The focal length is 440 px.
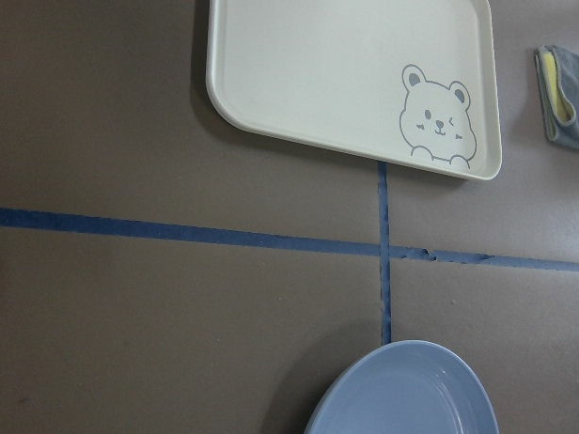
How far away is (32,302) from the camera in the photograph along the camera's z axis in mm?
232

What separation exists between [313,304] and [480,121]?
0.883 feet

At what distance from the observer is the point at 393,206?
370 mm

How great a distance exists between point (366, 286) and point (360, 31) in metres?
0.22

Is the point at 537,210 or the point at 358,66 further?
the point at 537,210

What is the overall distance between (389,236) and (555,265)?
0.23 metres

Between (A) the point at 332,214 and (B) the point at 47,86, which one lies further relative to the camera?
(A) the point at 332,214

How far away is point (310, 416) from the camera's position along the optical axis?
0.952 feet

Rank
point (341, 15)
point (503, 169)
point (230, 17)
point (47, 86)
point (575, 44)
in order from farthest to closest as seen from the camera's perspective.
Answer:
point (575, 44), point (503, 169), point (341, 15), point (230, 17), point (47, 86)

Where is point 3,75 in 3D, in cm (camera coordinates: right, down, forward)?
(-15.9, -7.9, 24.0)

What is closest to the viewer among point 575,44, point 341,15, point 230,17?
point 230,17

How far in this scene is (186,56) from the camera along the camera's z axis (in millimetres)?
296

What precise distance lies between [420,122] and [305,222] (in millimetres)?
159

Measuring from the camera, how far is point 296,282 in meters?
0.31

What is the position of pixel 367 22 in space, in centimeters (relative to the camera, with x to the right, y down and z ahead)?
(6.9, -17.1, 38.4)

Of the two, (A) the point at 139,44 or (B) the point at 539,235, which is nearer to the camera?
(A) the point at 139,44

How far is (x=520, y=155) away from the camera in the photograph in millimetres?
471

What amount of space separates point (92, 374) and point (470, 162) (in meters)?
0.37

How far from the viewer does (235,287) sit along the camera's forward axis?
290mm

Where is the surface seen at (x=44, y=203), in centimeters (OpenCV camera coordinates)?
(-13.6, -0.8, 24.1)

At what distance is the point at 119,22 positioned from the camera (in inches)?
10.89

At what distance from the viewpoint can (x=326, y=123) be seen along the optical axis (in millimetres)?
346

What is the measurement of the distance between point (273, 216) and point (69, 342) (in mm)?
149
